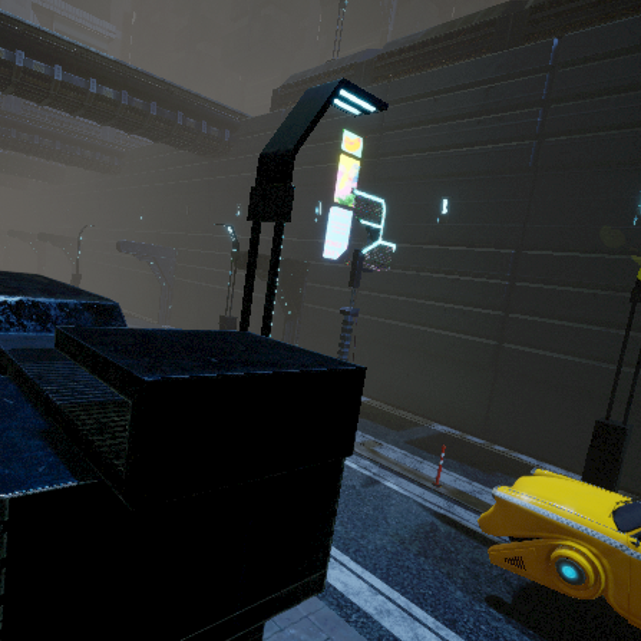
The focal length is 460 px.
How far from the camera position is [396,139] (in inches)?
682

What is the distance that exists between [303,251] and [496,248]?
28.1ft

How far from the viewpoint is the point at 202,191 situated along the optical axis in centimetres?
2679

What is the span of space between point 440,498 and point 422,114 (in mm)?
12960

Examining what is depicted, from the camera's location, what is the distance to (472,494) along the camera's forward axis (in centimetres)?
1038

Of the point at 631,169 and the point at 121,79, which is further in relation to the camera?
the point at 121,79

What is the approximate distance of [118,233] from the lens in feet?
116

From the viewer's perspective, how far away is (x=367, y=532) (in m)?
7.97

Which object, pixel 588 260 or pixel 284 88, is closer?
pixel 588 260

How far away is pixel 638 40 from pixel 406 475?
40.4 feet

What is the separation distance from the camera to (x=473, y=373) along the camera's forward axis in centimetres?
1504

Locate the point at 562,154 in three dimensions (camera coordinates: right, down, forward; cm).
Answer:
(672, -460, 1334)

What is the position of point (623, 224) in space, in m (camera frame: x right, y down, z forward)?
(7.84, -2.46, 12.45)

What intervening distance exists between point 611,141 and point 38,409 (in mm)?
14591

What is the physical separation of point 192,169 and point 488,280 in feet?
65.3

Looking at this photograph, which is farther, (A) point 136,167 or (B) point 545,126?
(A) point 136,167

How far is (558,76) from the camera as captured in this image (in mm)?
13533

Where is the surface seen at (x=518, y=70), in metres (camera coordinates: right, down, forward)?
(5.87, -7.41, 14.34)

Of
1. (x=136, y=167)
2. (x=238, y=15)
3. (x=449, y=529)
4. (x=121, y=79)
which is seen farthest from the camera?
(x=238, y=15)

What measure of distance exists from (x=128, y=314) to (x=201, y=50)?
113ft

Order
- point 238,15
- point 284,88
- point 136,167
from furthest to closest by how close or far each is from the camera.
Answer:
1. point 238,15
2. point 136,167
3. point 284,88

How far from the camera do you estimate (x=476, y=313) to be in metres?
14.8

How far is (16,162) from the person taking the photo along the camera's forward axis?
4231cm
